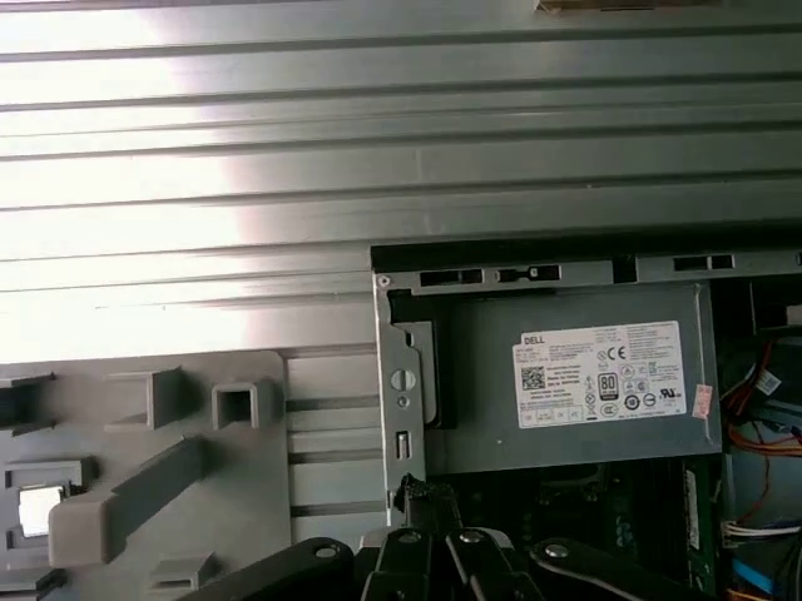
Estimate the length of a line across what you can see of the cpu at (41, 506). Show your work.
Physical size ≈ 3.5 cm
Edge pixels: (41, 487), (41, 536)
Apparent size = 536 - 487 = 49 px
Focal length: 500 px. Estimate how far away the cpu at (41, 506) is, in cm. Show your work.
Distance from the camera = focal length × physical size / apparent size = 500 × 3.5 / 49 = 35.7 cm
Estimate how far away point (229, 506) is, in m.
0.366
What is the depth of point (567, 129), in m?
0.388
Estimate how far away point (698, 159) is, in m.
0.390
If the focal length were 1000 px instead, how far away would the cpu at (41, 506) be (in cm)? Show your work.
Distance from the camera = focal length × physical size / apparent size = 1000 × 3.5 / 49 = 71.4 cm
